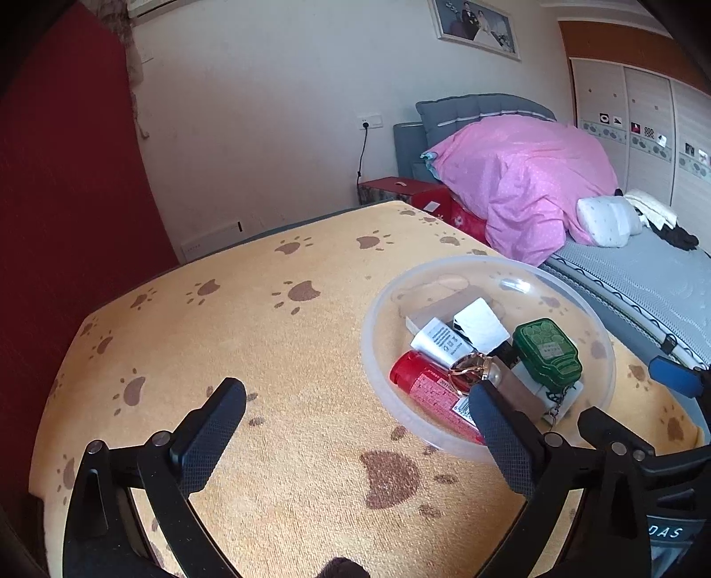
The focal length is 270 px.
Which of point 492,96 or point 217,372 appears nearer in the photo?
point 217,372

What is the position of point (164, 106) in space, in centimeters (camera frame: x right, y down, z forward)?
(-107.3, -109.2, 94.4)

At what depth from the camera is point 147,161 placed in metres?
1.058

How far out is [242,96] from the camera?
1119mm

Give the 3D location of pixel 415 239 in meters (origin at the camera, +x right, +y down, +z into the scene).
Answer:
(0.090, -0.096, 0.406)

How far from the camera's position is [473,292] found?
0.279m

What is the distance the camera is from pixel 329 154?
149.6cm

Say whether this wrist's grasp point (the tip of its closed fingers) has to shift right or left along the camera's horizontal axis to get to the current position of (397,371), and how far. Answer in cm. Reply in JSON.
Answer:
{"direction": "right", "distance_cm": 3.0}

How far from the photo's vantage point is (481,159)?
1106 mm

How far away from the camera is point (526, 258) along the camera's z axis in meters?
1.006

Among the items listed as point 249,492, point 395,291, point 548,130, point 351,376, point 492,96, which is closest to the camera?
point 249,492

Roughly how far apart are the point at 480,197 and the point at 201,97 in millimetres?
1604

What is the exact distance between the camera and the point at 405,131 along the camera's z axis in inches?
59.46

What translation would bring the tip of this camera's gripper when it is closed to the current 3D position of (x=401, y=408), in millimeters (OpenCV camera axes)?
(28, 31, 29)

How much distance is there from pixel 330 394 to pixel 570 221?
121.7cm

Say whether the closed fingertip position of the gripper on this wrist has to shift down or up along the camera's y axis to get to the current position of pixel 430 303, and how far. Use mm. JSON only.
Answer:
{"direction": "up", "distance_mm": 34}

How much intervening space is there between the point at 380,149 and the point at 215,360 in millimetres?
1733

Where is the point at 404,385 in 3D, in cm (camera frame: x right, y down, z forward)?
(3.4, 5.9, 18.7)

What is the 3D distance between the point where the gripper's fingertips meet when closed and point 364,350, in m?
0.074

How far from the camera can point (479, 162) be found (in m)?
1.121

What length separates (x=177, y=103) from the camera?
0.974m

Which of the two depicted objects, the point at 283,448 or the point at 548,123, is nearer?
the point at 283,448

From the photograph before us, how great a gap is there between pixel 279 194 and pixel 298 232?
47.27 inches

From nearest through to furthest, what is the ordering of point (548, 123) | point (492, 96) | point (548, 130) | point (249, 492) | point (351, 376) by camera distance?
point (249, 492) < point (351, 376) < point (548, 130) < point (548, 123) < point (492, 96)

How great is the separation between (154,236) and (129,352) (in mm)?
1134

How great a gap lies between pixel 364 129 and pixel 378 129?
3.96 inches
